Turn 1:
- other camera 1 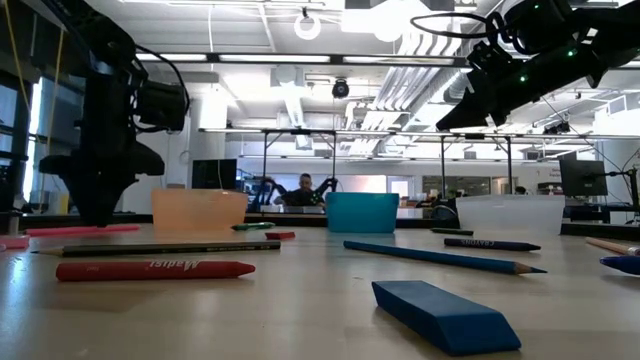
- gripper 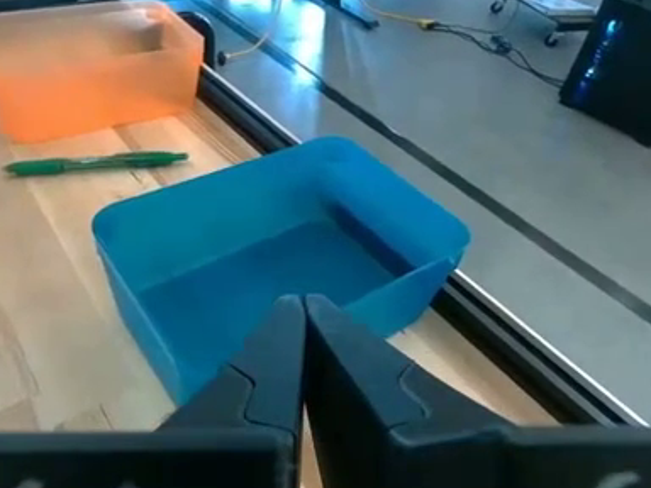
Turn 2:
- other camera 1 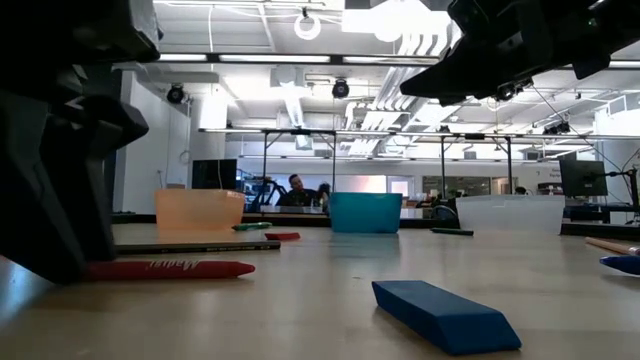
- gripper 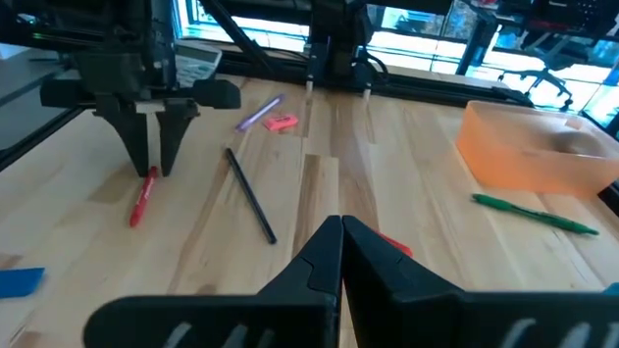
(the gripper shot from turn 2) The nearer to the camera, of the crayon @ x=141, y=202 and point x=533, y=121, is the crayon @ x=141, y=202.
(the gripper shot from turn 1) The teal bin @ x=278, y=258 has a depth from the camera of 0.37 m.
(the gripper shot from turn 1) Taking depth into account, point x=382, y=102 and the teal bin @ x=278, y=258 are 2.20 m apart.
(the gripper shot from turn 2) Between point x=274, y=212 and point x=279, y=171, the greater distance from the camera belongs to point x=279, y=171.
